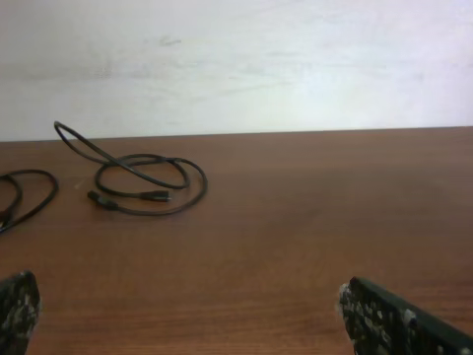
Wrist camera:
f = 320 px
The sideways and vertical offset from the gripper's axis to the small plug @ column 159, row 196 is 5.3cm to the left and 14.4cm down.
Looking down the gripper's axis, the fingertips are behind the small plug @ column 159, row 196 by 31.3cm.
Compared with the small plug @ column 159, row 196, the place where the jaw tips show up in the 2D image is lower.
